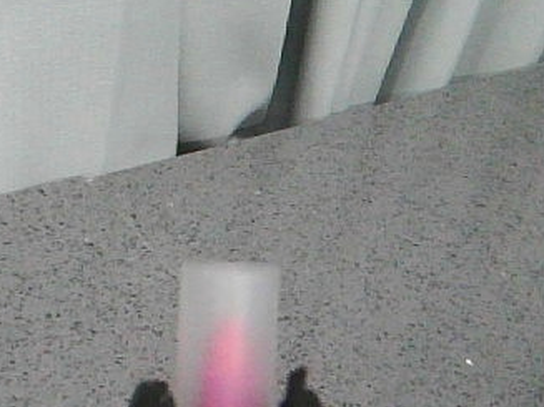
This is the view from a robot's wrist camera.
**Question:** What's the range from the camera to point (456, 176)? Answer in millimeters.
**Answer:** 510mm

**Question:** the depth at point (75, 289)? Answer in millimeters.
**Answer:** 352mm

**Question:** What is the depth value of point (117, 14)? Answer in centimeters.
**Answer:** 35.6cm

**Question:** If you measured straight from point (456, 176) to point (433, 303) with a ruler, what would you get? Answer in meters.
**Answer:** 0.127m

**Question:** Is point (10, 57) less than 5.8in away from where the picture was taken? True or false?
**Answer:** false

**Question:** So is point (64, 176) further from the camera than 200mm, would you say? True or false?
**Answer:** true

